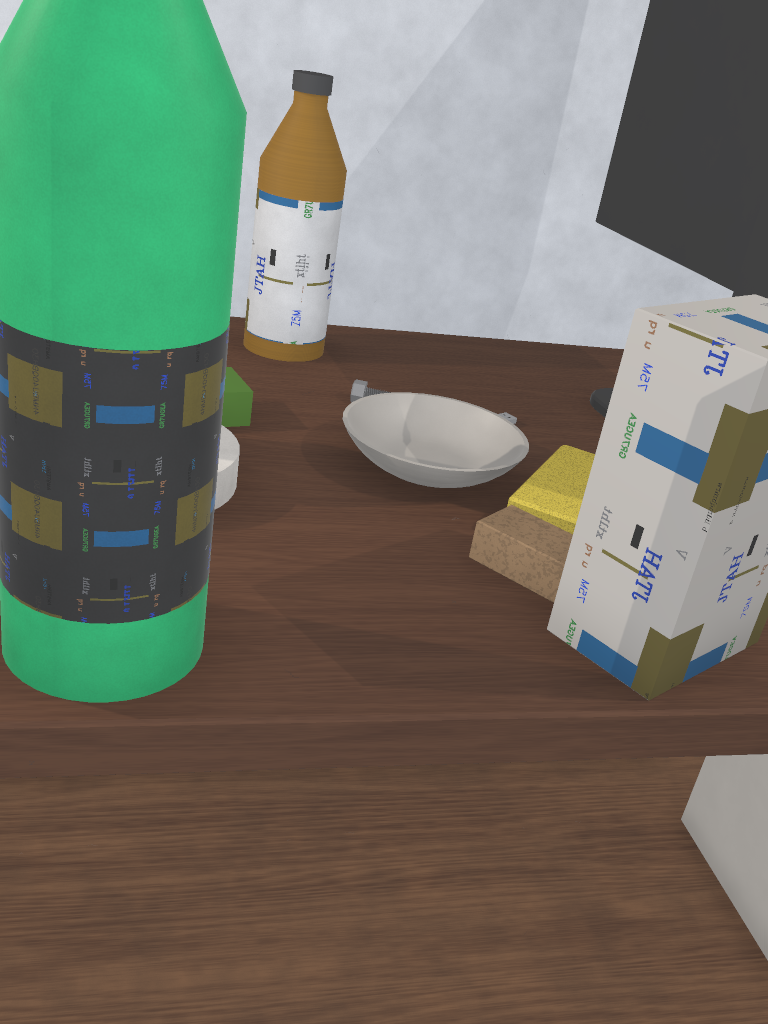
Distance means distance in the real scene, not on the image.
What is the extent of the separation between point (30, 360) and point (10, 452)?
0.042 meters

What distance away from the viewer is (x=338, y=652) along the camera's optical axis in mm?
469

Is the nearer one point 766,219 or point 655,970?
point 766,219

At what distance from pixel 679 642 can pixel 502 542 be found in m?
0.121

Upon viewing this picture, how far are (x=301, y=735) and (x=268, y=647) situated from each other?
5.3 cm

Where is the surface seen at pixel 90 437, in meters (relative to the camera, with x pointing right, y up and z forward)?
(-0.105, 0.027, 0.356)

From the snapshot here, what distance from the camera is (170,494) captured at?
0.380 meters

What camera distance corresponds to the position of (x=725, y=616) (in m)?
0.487

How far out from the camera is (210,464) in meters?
0.397

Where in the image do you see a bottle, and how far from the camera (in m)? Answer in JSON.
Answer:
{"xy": [296, 228], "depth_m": 0.760}

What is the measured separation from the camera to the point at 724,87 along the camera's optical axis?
2.560ft

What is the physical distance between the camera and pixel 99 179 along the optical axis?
1.032ft

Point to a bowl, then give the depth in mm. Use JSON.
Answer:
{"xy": [434, 438], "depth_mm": 700}

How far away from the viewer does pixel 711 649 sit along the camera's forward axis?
49.4cm

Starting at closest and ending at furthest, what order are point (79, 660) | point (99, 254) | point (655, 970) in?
point (99, 254) < point (79, 660) < point (655, 970)

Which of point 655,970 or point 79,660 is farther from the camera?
point 655,970

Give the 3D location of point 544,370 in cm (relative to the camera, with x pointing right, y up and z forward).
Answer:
(14.5, 12.7, 89.1)

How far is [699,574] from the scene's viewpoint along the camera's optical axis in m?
0.443

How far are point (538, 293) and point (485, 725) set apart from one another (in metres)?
0.735
